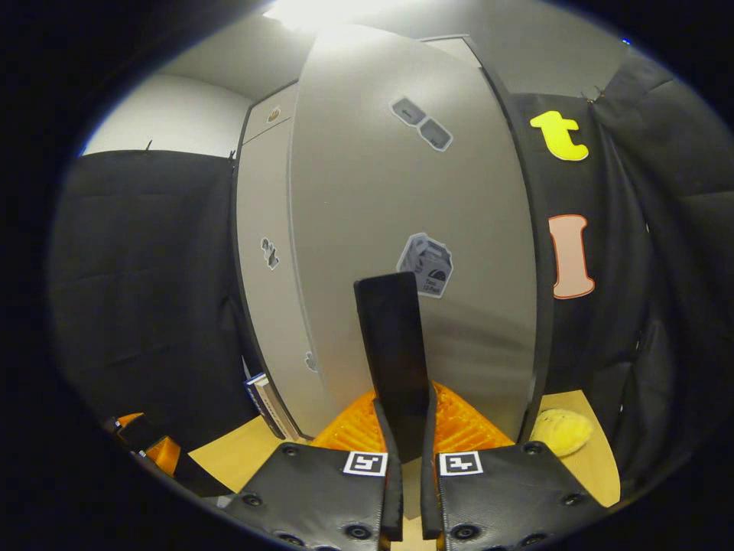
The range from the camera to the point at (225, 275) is 126.2 centimeters.
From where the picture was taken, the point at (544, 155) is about 63.0 centimeters away.
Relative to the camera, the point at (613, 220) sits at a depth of 51.7 centimeters.
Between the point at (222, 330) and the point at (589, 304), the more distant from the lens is the point at (222, 330).
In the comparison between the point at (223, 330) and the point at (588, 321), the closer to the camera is the point at (588, 321).
